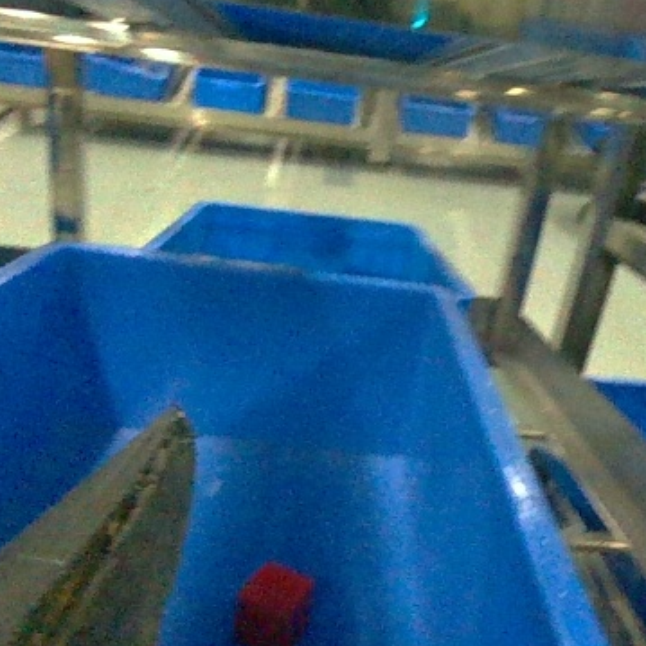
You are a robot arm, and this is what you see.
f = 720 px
[INFO] the red magnetic block lateral side relative to the gripper: left
[INFO] remaining stroke from the gripper tips to the red magnetic block (centimeters): 19
[INFO] Wrist camera up/down from the gripper's centerline toward the red magnetic block: down
